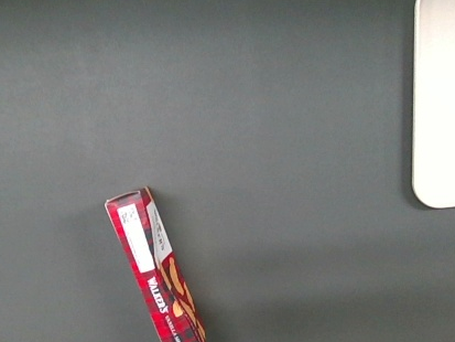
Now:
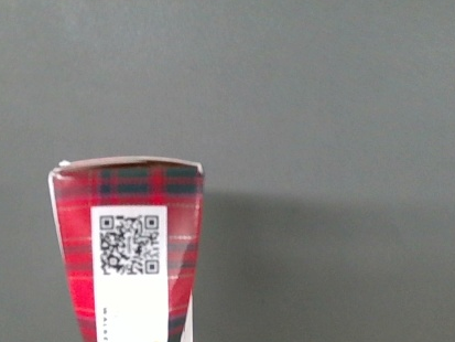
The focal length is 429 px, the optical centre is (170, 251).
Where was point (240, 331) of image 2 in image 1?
[239, 339]
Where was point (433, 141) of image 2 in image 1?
[348, 181]
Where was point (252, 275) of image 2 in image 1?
[239, 295]
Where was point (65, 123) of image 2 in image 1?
[93, 209]
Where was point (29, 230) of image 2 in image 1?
[77, 285]
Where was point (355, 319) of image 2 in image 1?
[324, 318]
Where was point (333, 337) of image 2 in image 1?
[311, 334]
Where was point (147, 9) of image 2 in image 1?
[136, 131]
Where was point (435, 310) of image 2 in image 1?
[386, 302]
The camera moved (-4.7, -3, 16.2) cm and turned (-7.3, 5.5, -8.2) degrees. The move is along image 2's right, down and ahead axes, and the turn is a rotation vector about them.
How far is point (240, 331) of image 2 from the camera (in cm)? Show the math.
Same point in image 1: (239, 339)
Lens distortion: small
Without the rotation = (239, 339) rotated by (7.3, -5.5, 8.2) degrees = (187, 289)
Shift in x = 187 − 240 = -53 px
Pixels from centre = 187 − 170 = 17 px
Depth = (focal length × move right − pixels from centre × move ahead) ÷ shift = (429 × (-4.7) − 17 × 16.2) ÷ (-53) = (-2016.3 − 275.4) ÷ (-53) = -2291.7 ÷ (-53) = 43.2 cm
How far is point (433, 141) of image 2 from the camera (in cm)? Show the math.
Same point in image 1: (348, 181)
Lens distortion: small
Without the rotation = (348, 181) rotated by (7.3, -5.5, 8.2) degrees = (317, 150)
Shift in x = 317 − 433 = -116 px
Pixels from centre = 317 − 170 = 147 px
Depth = (focal length × move right − pixels from centre × move ahead) ÷ shift = (429 × (-4.7) − 147 × 16.2) ÷ (-116) = (-2016.3 − 2381.4) ÷ (-116) = -4397.7 ÷ (-116) = 37.9 cm
